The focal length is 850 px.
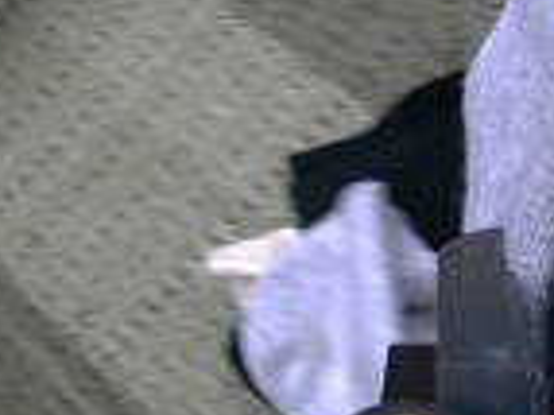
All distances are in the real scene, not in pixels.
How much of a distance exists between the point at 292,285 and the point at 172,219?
10.6cm

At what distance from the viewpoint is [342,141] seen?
37.5cm

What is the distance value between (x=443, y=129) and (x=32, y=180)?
0.675 ft

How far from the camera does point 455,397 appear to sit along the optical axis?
0.255ft

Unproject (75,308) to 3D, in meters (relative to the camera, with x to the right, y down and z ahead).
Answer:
(-0.087, 0.045, 0.398)

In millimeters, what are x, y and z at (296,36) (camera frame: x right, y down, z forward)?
(11, -82, 417)

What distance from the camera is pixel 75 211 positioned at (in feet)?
1.372

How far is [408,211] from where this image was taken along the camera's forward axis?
323 mm

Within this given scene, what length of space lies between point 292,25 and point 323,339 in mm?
177

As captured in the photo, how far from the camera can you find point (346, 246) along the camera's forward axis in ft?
0.952

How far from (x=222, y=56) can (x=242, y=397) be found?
168 millimetres

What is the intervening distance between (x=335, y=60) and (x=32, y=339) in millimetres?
185

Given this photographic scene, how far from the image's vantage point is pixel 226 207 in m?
0.393

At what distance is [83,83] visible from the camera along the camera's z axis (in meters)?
0.446

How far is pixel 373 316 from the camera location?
27.4 centimetres

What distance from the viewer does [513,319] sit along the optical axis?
0.086 m

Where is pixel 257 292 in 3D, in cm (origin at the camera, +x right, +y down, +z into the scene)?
(-0.6, 3.1, 30.9)

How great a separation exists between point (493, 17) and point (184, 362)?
192 millimetres
